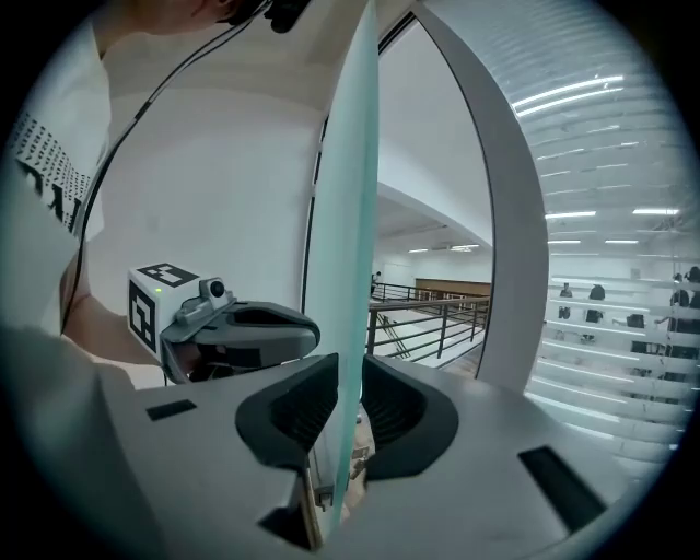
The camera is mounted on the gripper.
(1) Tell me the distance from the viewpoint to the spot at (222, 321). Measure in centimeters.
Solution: 12.9 cm
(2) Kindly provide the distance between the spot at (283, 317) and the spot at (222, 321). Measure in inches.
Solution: 2.3 in
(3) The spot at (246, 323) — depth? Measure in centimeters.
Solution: 15.9 cm
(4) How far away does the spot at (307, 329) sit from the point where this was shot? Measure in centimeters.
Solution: 13.8 cm
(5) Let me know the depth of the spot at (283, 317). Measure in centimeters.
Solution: 15.7 cm
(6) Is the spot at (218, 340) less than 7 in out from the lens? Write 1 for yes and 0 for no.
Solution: 1
